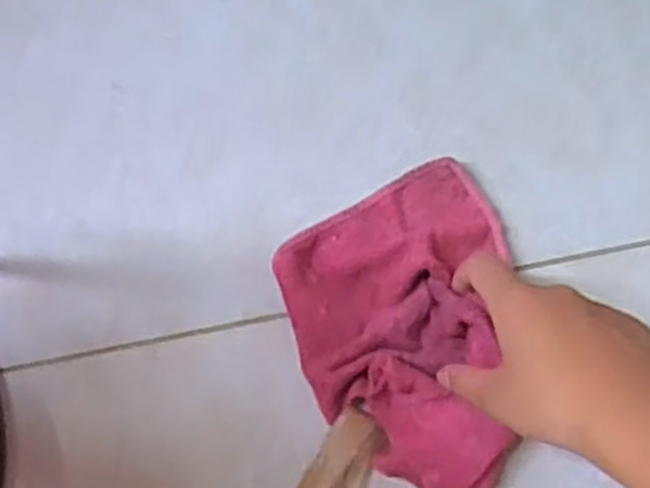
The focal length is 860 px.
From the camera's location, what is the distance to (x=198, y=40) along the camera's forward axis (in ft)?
1.762

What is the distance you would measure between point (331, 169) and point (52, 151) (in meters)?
0.170

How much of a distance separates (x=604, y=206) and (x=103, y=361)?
11.87 inches

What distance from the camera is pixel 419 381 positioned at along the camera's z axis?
465 mm

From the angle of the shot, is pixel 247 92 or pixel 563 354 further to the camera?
pixel 247 92

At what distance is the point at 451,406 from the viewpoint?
0.458 meters

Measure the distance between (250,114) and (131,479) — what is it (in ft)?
0.742

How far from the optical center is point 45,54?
53.0cm

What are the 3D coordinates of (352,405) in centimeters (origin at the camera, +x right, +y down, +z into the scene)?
(1.3, 8.6, 46.5)

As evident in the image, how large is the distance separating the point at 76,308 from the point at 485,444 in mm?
236

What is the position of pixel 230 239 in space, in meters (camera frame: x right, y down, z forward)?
(-0.057, -0.003, 0.505)

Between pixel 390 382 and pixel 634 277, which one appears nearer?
pixel 390 382

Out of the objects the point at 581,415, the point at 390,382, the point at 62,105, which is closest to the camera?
the point at 581,415

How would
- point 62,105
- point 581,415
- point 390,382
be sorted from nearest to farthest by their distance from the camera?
point 581,415
point 390,382
point 62,105

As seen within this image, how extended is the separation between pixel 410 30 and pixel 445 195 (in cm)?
11.2

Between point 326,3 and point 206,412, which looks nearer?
point 206,412

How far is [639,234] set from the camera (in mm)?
515

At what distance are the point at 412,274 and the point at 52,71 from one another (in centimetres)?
25.6

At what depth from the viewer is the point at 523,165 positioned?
524 mm

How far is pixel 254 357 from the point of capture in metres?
0.476

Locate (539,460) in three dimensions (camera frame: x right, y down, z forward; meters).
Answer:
(0.114, 0.116, 0.481)

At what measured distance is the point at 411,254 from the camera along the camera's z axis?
19.41 inches

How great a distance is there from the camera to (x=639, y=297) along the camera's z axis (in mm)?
516
